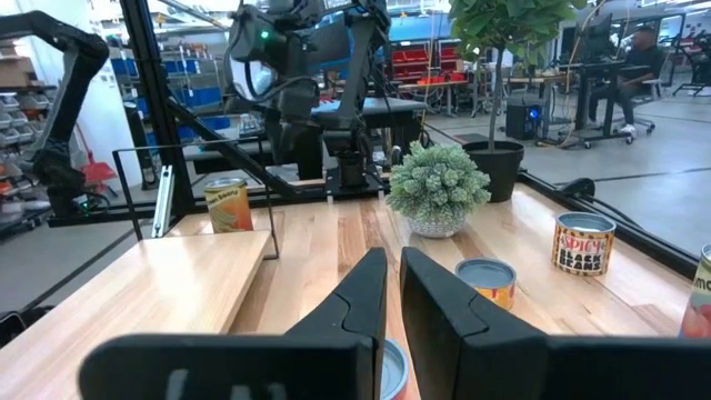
sideways move needed to align with the small succulent? [cm] Answer: Estimate: 10 centimeters to the right.
What is the depth gap between the gripper fingertips and the small succulent, along the approach direction only? [cm] Answer: About 37 centimeters along the axis.
